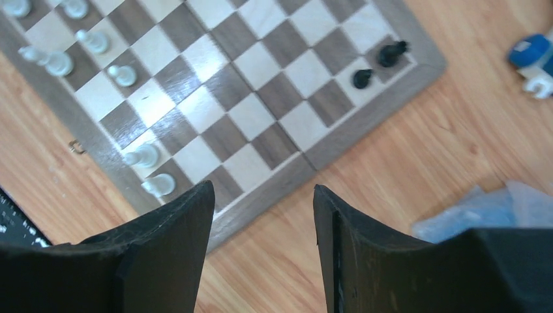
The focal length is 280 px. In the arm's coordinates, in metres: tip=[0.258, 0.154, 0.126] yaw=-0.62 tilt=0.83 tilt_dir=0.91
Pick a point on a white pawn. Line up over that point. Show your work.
White pawn: at (160, 185)
Spot straight below the gripper: (263, 171)
Offset right in the picture: about -0.087 m
Offset up in the picture: about -0.011 m
Picture right, in the arm's axes = (cos(yaw), sin(yaw)) = (cos(-0.62), sin(-0.62)) = (0.814, -0.581)
Picture up, in the arm's axes = (-sin(yaw), cos(yaw)) = (0.581, 0.814)
Move = offset right * picture right + offset up * picture up = -0.087 * (0.814, -0.581) + (-0.011) * (0.581, 0.814) = (-0.077, 0.042) m
Goal = tip + move = (0.258, 0.154) + (-0.077, 0.042) = (0.181, 0.196) m
Length of the move = sqrt((-0.077)^2 + 0.042^2) = 0.088 m
Already lined up (within 0.02 m)? 0.088 >= 0.02, so no
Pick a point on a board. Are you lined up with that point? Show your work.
Board: at (250, 110)
Spot straight below the gripper: (263, 171)
Offset right in the picture: about -0.010 m
Offset up in the picture: about 0.050 m
Picture right, in the arm's axes = (cos(yaw), sin(yaw)) = (cos(-0.62), sin(-0.62)) = (0.814, -0.581)
Picture up, in the arm's axes = (-sin(yaw), cos(yaw)) = (0.581, 0.814)
Move = offset right * picture right + offset up * picture up = -0.010 * (0.814, -0.581) + 0.050 * (0.581, 0.814) = (0.021, 0.047) m
Goal = tip + move = (0.258, 0.154) + (0.021, 0.047) = (0.279, 0.201) m
Length of the move = sqrt(0.021^2 + 0.047^2) = 0.051 m
Lined up (within 0.02 m)? 0.051 >= 0.02, so no
